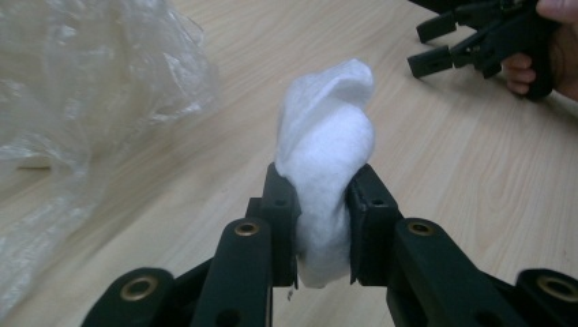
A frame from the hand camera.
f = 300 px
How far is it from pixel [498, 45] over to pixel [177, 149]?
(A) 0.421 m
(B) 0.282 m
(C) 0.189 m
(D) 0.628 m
(B)
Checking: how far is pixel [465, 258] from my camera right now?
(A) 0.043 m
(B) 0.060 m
(B)
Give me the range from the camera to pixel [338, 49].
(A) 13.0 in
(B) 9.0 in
(A)
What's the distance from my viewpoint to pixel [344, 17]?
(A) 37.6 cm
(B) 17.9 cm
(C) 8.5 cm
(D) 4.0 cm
(A)
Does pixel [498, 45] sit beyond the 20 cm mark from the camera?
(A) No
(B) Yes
(B)
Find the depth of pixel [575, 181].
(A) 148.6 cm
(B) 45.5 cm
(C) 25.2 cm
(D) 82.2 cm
(C)
